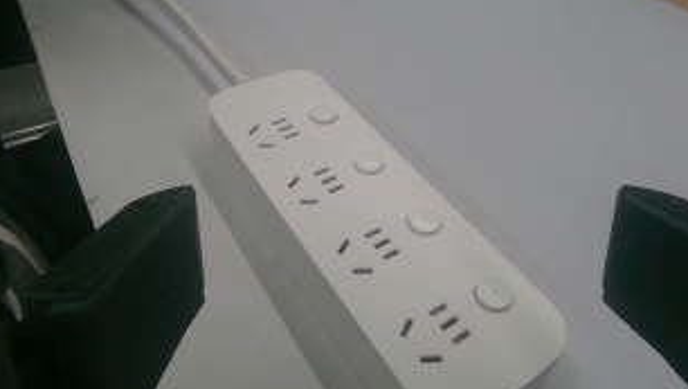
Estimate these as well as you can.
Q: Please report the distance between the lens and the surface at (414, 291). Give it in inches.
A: approx. 7.4in
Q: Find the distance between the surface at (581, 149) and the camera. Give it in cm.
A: approx. 30.0cm
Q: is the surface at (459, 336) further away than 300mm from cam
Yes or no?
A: no
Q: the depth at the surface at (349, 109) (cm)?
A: approx. 26.1cm
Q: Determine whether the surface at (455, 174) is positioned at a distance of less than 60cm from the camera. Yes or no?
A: yes
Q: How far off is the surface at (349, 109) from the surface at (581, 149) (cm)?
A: approx. 15.0cm
